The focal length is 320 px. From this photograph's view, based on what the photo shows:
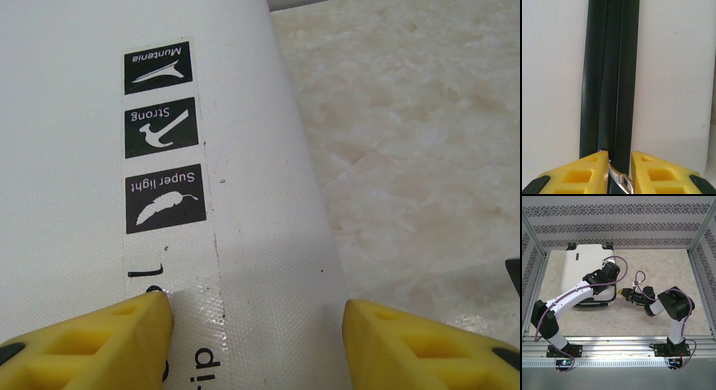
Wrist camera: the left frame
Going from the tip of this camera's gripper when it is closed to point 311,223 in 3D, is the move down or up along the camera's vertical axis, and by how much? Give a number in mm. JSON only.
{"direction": "up", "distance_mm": 25}

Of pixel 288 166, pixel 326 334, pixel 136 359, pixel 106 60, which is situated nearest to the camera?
pixel 136 359

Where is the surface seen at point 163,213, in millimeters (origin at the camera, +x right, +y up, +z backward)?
(-34, -6, -121)

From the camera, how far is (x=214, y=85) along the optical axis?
0.144m

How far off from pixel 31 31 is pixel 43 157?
0.086 meters

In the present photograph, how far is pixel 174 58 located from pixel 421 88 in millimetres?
326

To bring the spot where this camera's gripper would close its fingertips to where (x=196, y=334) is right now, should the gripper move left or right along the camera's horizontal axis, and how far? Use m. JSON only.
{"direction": "left", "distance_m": 0.020}

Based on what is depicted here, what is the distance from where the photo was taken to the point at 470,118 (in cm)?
34.9

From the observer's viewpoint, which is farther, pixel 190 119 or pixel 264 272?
pixel 190 119

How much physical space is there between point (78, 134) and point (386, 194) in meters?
0.283

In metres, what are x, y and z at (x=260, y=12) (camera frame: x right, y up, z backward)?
(0.003, 0.097, -0.167)

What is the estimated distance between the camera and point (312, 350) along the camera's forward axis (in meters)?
0.104

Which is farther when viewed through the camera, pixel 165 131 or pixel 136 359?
pixel 165 131

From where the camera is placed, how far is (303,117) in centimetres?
37.3

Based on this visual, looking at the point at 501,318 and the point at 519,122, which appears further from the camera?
the point at 519,122

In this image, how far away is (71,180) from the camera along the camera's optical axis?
0.132 meters

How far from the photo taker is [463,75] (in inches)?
14.69

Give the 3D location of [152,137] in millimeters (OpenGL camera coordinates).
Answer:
(-43, 25, -135)

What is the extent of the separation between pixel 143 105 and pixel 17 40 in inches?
3.65

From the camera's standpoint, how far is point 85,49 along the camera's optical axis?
6.47 inches

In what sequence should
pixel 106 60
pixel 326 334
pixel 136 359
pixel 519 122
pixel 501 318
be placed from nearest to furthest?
pixel 136 359 → pixel 326 334 → pixel 106 60 → pixel 501 318 → pixel 519 122

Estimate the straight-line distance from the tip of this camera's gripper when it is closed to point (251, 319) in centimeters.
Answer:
1.4

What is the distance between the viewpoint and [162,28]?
0.164 meters

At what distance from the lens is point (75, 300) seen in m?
0.114

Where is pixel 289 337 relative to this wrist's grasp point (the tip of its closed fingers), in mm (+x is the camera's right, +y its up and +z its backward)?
(11, -12, -11)

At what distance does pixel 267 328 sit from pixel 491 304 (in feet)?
0.880
